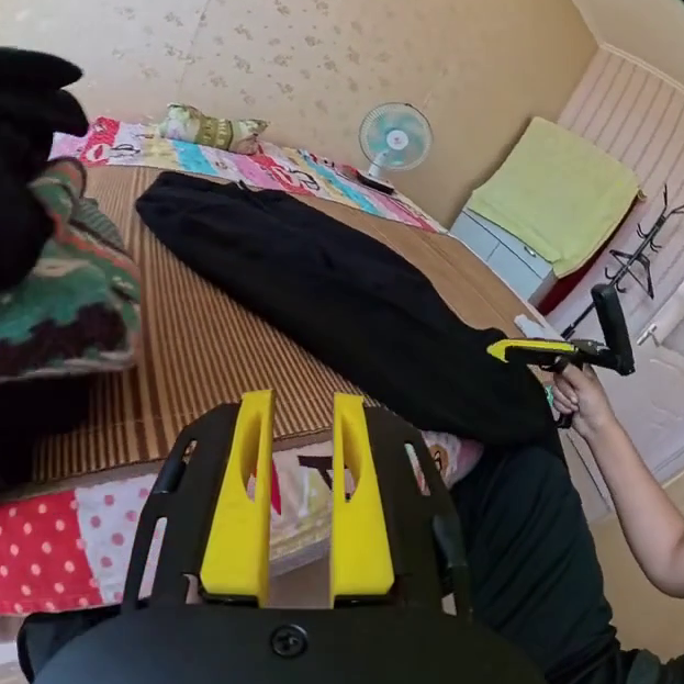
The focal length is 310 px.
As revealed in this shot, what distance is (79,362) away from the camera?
16.1cm

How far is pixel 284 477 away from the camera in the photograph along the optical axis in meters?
0.32

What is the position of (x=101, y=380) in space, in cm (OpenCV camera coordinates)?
(-28.5, 3.5, 29.7)

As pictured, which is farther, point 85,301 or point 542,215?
point 542,215

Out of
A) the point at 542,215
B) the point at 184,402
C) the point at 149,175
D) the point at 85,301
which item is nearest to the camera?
the point at 85,301

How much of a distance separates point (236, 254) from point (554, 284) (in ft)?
9.46

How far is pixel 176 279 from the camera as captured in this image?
489mm

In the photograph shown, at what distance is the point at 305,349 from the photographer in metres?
0.49

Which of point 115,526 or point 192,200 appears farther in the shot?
point 192,200

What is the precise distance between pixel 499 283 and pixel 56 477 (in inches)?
68.11

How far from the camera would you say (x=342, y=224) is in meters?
0.99

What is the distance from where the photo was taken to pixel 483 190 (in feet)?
9.27

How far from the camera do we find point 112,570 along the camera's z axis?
0.589 feet

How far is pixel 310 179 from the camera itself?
1.47 metres

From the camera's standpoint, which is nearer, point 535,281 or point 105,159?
point 105,159

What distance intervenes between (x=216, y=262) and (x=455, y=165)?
2858 millimetres

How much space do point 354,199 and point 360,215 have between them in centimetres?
25.1

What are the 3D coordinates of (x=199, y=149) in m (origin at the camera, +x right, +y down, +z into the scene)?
(-0.641, -0.959, 1.265)

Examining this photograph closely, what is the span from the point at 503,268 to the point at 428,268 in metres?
1.93

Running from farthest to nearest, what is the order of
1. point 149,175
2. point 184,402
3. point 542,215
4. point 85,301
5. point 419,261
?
point 542,215 > point 419,261 > point 149,175 > point 184,402 > point 85,301

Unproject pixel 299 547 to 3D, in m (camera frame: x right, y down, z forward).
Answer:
(-0.045, 0.237, 0.306)

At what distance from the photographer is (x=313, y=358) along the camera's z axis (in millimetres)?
488

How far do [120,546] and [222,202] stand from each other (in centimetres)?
78.0
